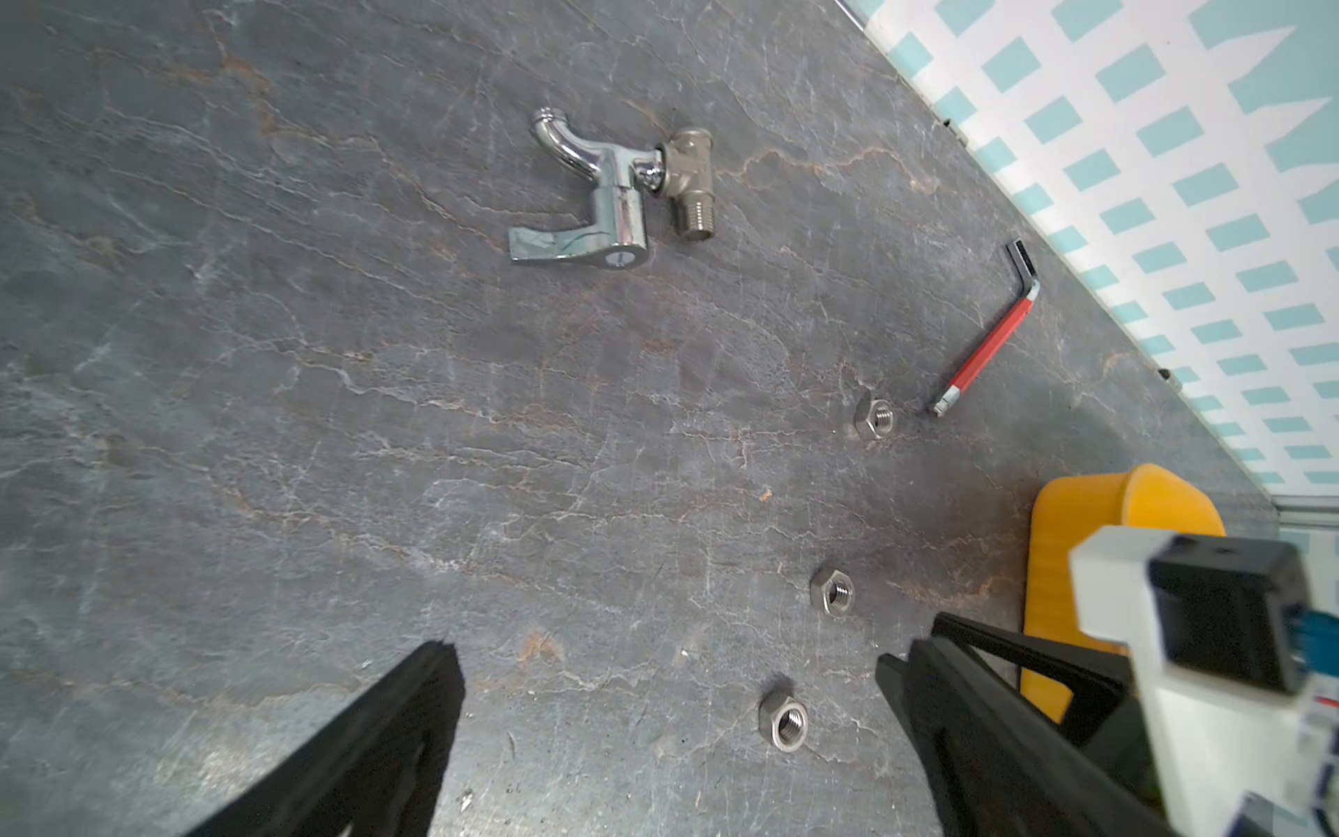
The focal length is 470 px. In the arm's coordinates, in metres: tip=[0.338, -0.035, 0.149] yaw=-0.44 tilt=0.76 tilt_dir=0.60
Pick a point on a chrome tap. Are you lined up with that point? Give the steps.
Chrome tap: at (671, 169)
Where the gripper would land if lowered vertically: (546, 573)
Offset right in the picture ≈ 0.052 m
Offset up in the picture ≈ 0.190 m
Picture right, in the arm's axes = (cos(yaw), sin(yaw)) = (cos(-0.44), sin(-0.44)) = (0.905, -0.426)
Picture up, in the arm's axes = (-sin(yaw), cos(yaw)) = (0.426, 0.905)
Move = offset right × picture right + offset up × picture up = 0.052 × (0.905, -0.426) + 0.190 × (0.426, 0.905) = (0.128, 0.150) m
Target = tip + move = (0.338, -0.035) + (0.128, 0.150) = (0.466, 0.115) m
Length of the move = √(0.128² + 0.150²) = 0.197 m
Lined up (within 0.02 m)? 0.197 ≥ 0.02, so no
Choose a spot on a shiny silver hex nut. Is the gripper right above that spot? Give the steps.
Shiny silver hex nut: at (872, 411)
Where the gripper would land if lowered vertically: (546, 573)
Offset right in the picture ≈ 0.198 m
Offset up in the picture ≈ 0.082 m
Picture right, in the arm's axes = (cos(yaw), sin(yaw)) = (cos(-0.44), sin(-0.44)) = (0.905, -0.426)
Picture up, in the arm's axes = (-sin(yaw), cos(yaw)) = (0.426, 0.905)
Move = offset right × picture right + offset up × picture up = 0.198 × (0.905, -0.426) + 0.082 × (0.426, 0.905) = (0.214, -0.010) m
Target = tip + move = (0.338, -0.035) + (0.214, -0.010) = (0.552, -0.045) m
Length of the move = √(0.214² + (-0.010)²) = 0.214 m
Lined up (within 0.02 m)? 0.214 ≥ 0.02, so no
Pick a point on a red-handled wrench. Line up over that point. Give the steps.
Red-handled wrench: at (1020, 309)
Where the gripper would land if lowered vertically: (546, 573)
Offset right in the picture ≈ 0.373 m
Offset up in the picture ≈ 0.172 m
Picture right, in the arm's axes = (cos(yaw), sin(yaw)) = (cos(-0.44), sin(-0.44)) = (0.905, -0.426)
Picture up, in the arm's axes = (-sin(yaw), cos(yaw)) = (0.426, 0.905)
Move = offset right × picture right + offset up × picture up = 0.373 × (0.905, -0.426) + 0.172 × (0.426, 0.905) = (0.411, -0.003) m
Target = tip + move = (0.338, -0.035) + (0.411, -0.003) = (0.749, -0.038) m
Length of the move = √(0.411² + (-0.003)²) = 0.411 m
Lined up to begin with (within 0.02 m)? 0.411 ≥ 0.02, so no
